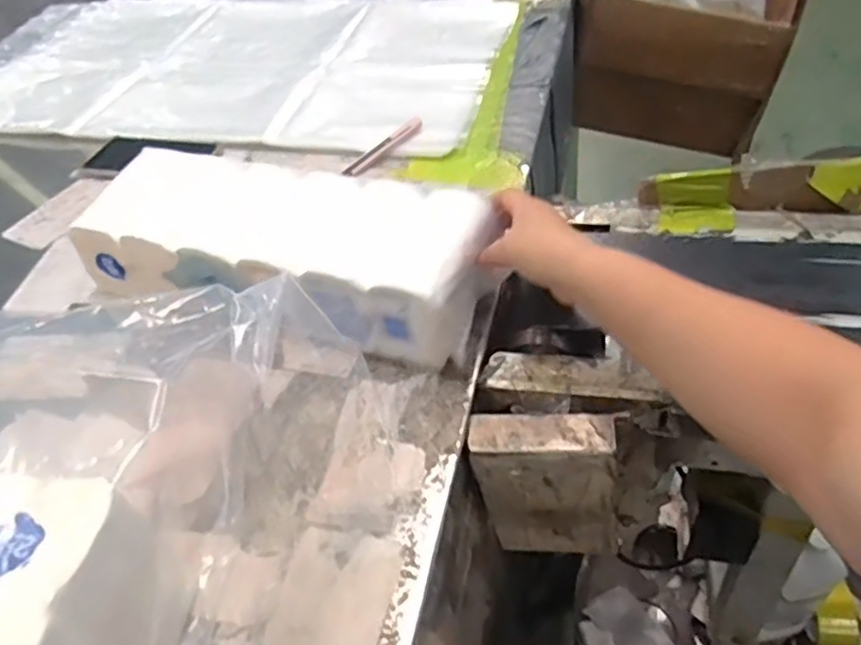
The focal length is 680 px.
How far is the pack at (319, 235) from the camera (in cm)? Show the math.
Edge pixels: (88, 205), (496, 287)
Actual size ≈ 38.4 cm
Size in pixels = √((496 - 88)² + (287 - 205)²) = 416 px
Distance = focal length · actual size / size in pixels = 680 · 38.4 / 416 = 62.8 cm
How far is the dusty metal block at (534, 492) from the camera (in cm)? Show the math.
Edge pixels: (470, 463), (617, 463)
Actual size ≈ 12.6 cm
Size in pixels = 617 - 470 = 147 px
Distance = focal length · actual size / size in pixels = 680 · 12.6 / 147 = 58.3 cm
